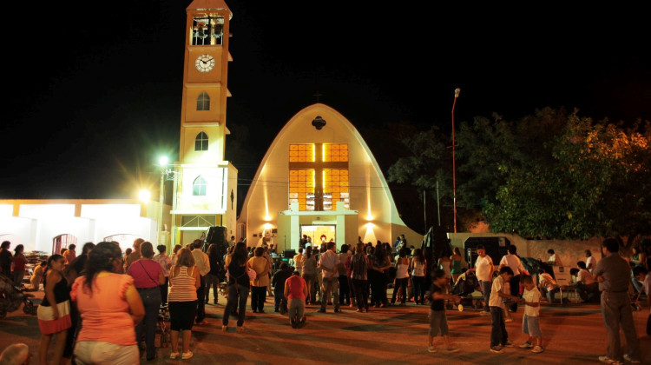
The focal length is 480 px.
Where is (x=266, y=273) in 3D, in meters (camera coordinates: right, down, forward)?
(-1.26, 1.93, 10.16)

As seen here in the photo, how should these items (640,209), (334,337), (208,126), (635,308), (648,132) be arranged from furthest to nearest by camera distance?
1. (208,126)
2. (648,132)
3. (640,209)
4. (635,308)
5. (334,337)

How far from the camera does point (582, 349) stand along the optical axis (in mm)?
7234

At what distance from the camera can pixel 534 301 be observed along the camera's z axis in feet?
23.1

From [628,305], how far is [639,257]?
965cm

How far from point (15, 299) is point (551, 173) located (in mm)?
17854

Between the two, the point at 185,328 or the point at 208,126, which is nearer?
the point at 185,328

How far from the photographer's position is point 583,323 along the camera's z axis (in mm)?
9539

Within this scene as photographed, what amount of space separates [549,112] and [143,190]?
69.0 feet

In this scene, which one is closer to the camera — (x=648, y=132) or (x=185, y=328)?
(x=185, y=328)

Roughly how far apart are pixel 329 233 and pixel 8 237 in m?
15.7

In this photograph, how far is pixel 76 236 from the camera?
21.3m

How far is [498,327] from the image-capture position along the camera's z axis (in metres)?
7.12

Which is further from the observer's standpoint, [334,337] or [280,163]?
[280,163]

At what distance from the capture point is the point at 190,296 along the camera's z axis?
6520 millimetres

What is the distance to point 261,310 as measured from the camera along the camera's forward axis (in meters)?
11.2

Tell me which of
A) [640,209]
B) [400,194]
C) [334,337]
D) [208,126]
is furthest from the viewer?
[400,194]

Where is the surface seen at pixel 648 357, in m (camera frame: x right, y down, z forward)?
(4.59, 2.48, 6.77)

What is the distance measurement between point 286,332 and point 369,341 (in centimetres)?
165

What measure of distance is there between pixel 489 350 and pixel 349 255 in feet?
18.1

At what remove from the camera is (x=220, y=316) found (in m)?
10.5

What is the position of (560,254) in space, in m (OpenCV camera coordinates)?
(9.64, 2.94, 19.61)

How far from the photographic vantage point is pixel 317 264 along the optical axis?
1281 centimetres
